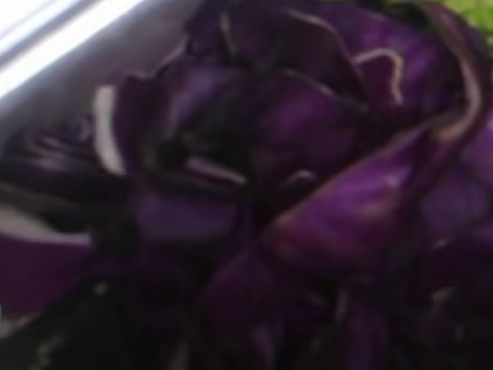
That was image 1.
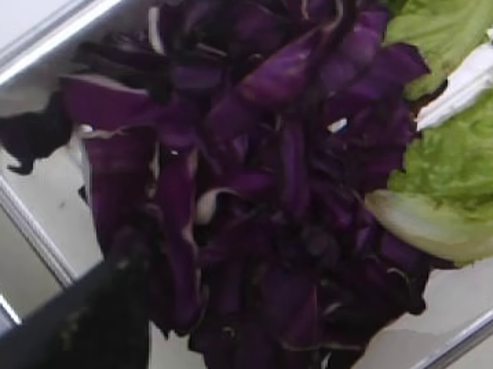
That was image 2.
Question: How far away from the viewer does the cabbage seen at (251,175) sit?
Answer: 201 mm

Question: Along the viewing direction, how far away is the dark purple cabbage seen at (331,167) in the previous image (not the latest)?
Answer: 122 mm

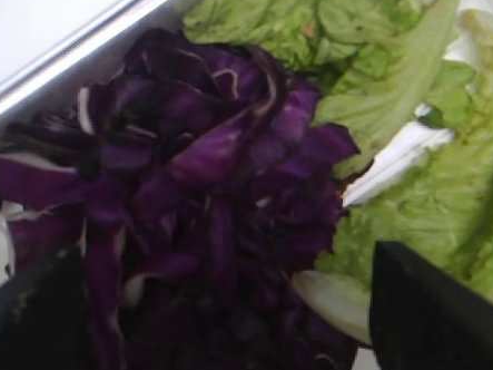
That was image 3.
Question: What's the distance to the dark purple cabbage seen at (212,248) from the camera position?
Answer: 163 mm

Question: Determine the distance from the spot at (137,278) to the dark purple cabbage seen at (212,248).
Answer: 23 mm

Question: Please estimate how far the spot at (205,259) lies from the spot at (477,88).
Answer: 104 mm

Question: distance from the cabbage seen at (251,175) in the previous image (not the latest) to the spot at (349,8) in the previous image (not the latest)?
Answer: 57 mm

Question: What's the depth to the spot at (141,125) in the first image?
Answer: 117 mm

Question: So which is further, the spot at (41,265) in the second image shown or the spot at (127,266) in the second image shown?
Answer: The spot at (41,265) in the second image shown

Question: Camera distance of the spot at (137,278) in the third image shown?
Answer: 156 mm

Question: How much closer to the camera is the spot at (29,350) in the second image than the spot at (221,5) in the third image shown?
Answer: 69 mm

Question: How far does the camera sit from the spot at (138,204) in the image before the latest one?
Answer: 205 mm

